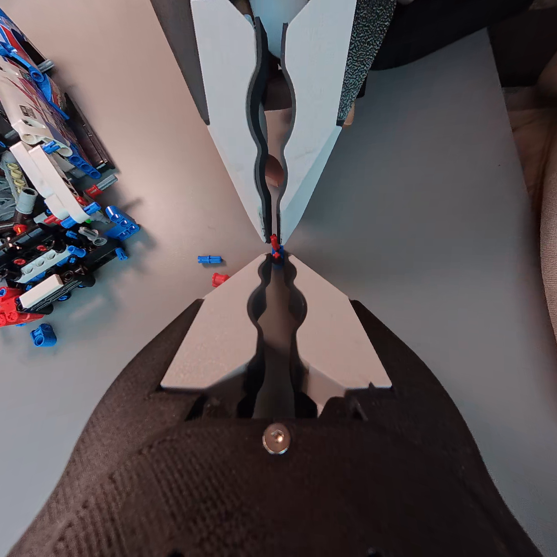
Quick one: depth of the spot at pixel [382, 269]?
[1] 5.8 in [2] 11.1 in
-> [1]
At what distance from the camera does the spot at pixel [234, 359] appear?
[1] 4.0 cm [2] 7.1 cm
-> [2]
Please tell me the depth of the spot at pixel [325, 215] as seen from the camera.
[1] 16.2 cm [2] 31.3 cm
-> [1]
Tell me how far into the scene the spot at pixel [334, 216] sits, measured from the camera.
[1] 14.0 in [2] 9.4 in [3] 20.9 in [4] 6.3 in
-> [4]
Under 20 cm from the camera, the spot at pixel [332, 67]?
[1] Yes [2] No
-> [1]
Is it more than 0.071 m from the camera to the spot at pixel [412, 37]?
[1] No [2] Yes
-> [2]
